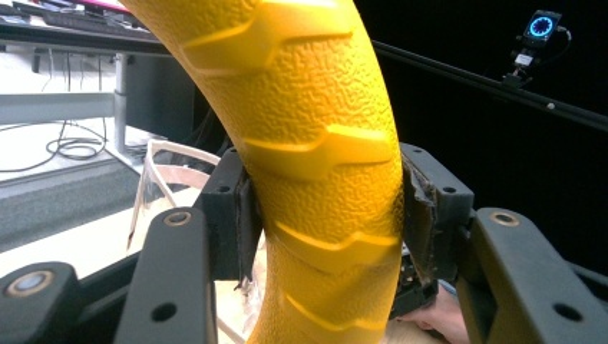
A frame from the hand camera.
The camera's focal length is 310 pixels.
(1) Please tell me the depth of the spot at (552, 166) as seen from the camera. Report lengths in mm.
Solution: 1052
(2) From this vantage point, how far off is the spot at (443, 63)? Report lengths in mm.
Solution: 1105
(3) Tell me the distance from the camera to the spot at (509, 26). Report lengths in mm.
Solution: 1012
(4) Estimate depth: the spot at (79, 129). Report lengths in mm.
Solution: 2059
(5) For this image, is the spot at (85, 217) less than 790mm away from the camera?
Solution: no
